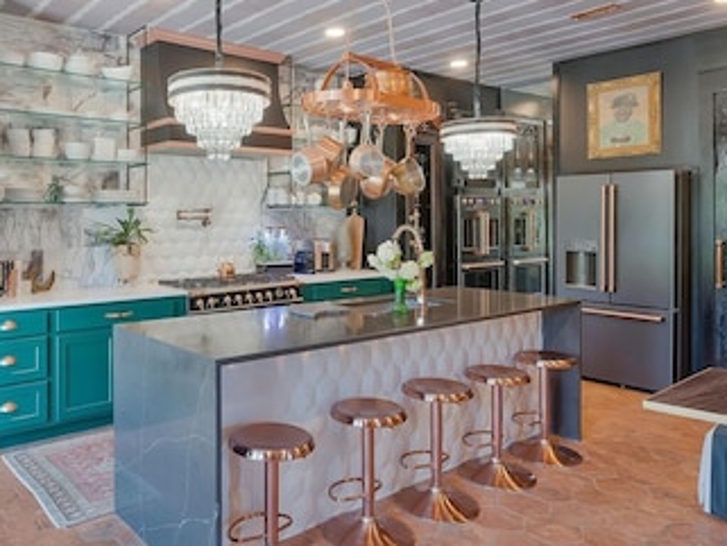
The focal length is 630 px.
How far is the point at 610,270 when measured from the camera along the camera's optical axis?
5681mm

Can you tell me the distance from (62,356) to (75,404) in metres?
0.33

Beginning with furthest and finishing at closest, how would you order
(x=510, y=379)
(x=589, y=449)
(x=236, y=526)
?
(x=589, y=449), (x=510, y=379), (x=236, y=526)

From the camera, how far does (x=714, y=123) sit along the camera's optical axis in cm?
549

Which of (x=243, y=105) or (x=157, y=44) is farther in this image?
(x=157, y=44)

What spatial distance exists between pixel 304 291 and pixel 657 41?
11.5 feet

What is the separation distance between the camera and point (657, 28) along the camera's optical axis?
5.20 metres

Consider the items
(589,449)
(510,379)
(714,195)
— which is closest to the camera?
(510,379)

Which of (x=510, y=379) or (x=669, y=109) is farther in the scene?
(x=669, y=109)

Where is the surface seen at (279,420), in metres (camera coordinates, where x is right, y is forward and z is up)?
(-0.39, 2.82, -0.65)

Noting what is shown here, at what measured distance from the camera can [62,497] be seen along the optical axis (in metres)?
3.01

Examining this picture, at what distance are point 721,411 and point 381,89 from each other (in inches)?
75.0

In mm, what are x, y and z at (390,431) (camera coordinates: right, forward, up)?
(102, 3372, -805)

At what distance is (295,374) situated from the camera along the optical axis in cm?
287

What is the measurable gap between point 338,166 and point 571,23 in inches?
94.5

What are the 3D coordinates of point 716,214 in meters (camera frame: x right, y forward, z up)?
(2.64, 5.53, 0.48)

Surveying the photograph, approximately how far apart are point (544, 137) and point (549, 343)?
3.53 meters

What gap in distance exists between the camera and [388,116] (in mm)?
3335

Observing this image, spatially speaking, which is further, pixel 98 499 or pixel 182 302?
pixel 182 302

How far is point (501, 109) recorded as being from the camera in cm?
751

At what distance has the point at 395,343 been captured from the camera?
339cm

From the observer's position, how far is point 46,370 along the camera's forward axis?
362 cm

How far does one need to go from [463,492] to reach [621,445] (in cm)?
135
